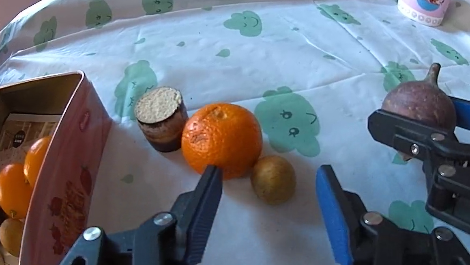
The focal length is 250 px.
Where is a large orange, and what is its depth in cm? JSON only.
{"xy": [222, 140], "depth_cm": 12.5}
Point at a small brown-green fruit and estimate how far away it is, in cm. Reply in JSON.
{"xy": [273, 179], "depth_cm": 12.2}
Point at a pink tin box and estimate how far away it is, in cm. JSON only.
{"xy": [69, 156], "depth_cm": 10.9}
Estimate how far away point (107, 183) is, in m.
0.132
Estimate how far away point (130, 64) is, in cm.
21.5
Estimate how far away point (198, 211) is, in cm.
7.9
